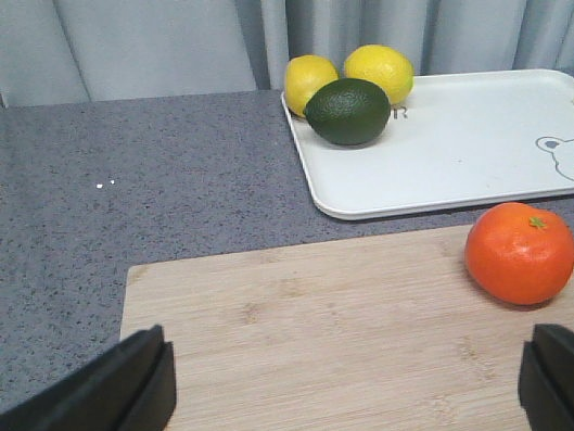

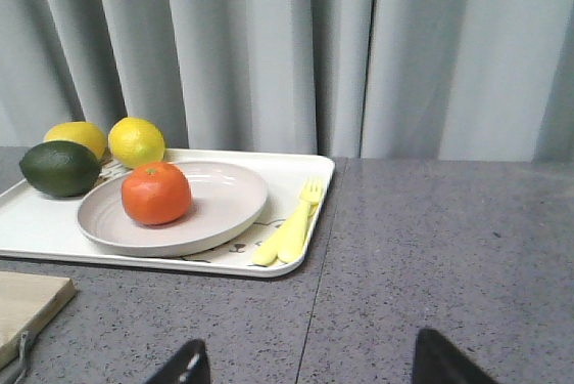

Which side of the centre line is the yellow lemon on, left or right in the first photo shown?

right

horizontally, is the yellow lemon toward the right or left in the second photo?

left

